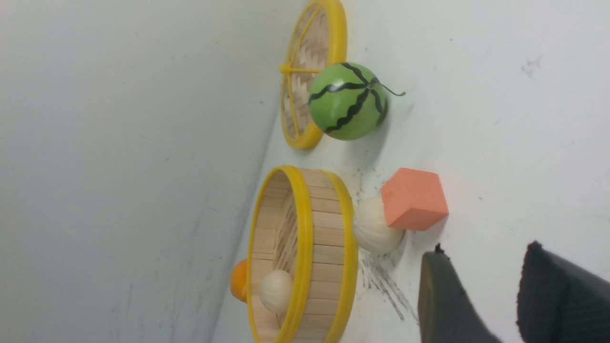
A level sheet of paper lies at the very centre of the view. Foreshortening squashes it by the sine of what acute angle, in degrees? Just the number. 20
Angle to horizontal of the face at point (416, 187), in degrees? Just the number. 90
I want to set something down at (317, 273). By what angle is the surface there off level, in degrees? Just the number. 88
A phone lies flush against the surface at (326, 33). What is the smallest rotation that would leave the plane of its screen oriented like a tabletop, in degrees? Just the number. 9
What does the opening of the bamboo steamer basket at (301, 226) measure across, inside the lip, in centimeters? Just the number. 22.2
